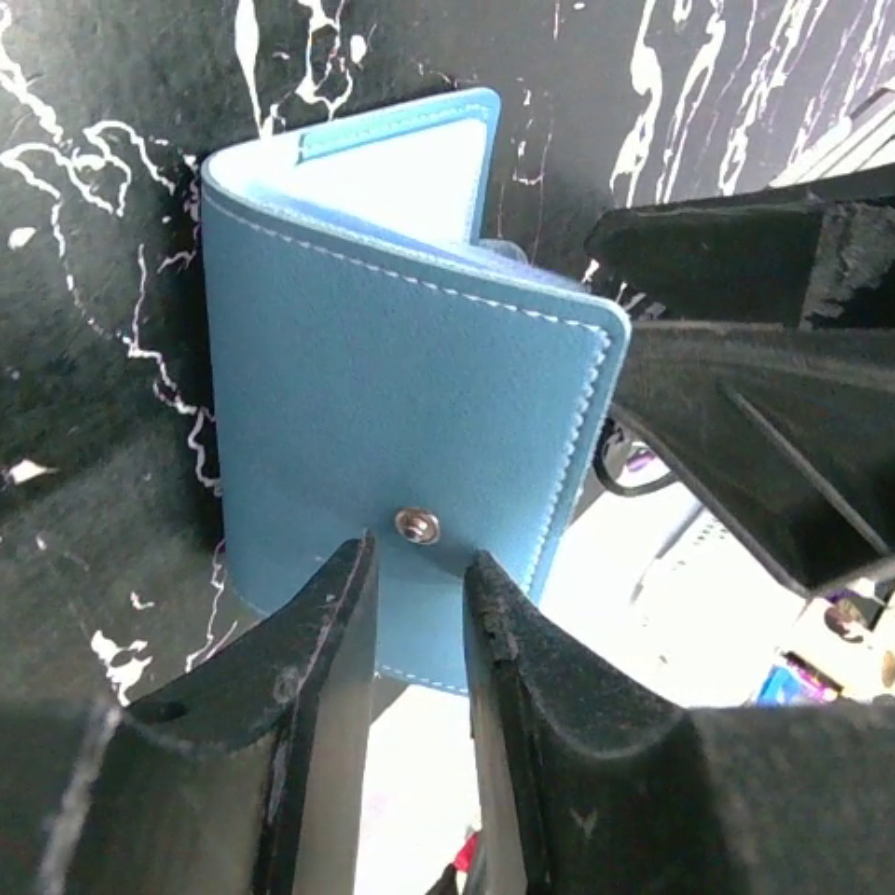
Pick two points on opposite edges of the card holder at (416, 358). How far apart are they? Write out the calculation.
True size: about 12.2 cm
Edges: (402, 104), (445, 688)
Size in pixels = sqrt((445 - 402)^2 + (688 - 104)^2) = 586 px
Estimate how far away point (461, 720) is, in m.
0.483
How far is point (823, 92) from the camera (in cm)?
40.9
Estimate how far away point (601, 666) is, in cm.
8.8
